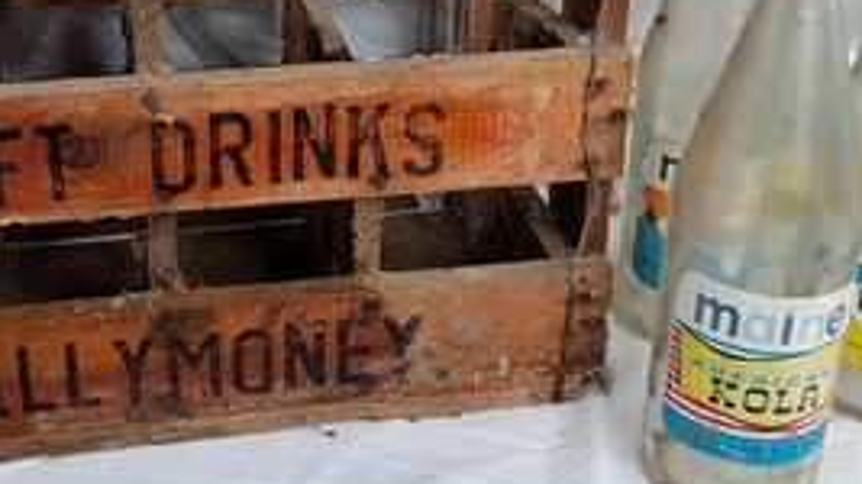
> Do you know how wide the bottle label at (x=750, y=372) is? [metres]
0.084 m
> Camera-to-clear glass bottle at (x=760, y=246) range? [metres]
0.930 m
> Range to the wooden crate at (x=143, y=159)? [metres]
0.925 m
